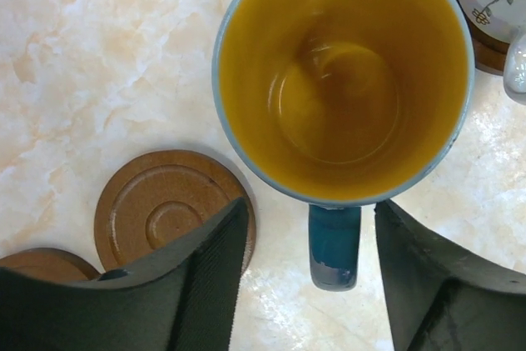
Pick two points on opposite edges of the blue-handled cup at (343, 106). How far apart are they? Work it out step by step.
True size ≈ 8.0 cm
Edge pixels: (222, 22), (432, 168)
Size in pixels = √((432 - 222)² + (168 - 22)²) = 256 px
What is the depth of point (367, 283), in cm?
24.3
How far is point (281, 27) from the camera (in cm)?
14.0
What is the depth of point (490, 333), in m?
0.057
